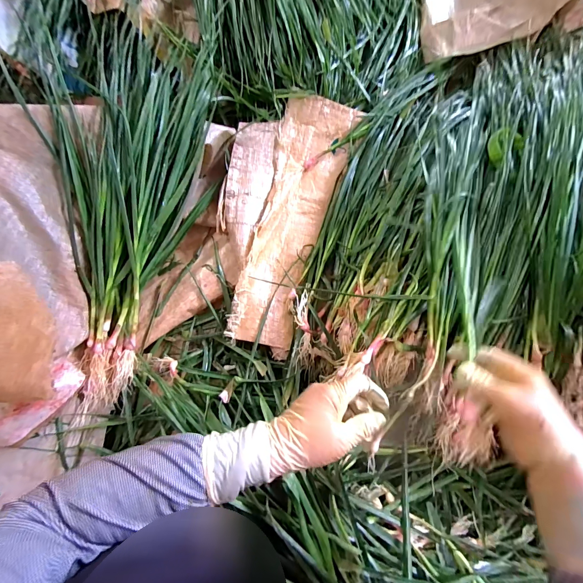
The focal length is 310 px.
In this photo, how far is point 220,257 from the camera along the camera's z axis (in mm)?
625

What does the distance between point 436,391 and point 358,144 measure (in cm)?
51.5

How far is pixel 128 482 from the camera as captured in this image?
252 mm

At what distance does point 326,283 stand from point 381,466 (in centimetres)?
31.5

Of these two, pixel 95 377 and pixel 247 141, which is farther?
pixel 247 141

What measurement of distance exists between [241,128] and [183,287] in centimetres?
34.4

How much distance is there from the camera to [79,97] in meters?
0.71

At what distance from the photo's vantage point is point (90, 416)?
0.56m

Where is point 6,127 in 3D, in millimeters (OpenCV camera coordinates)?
(-476, -274, 522)

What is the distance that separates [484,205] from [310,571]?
531 mm

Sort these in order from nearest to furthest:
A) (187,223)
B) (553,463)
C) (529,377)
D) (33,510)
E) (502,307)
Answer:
(33,510), (553,463), (529,377), (502,307), (187,223)

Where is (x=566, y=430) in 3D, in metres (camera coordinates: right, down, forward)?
(0.249, 0.125, 0.283)

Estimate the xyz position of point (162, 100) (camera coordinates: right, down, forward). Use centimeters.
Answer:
(-24.0, -35.7, 58.4)

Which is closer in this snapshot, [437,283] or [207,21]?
[437,283]

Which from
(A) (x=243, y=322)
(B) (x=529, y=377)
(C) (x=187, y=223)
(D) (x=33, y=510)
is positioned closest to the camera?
(D) (x=33, y=510)

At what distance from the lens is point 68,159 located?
1.799ft

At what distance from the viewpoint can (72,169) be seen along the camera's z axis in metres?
0.55

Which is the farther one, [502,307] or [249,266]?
[249,266]

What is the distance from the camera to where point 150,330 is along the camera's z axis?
60.4cm

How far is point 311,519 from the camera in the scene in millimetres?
382

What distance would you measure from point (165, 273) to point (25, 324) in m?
0.26

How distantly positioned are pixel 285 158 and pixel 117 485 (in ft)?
2.06

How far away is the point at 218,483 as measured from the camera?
27.2 centimetres
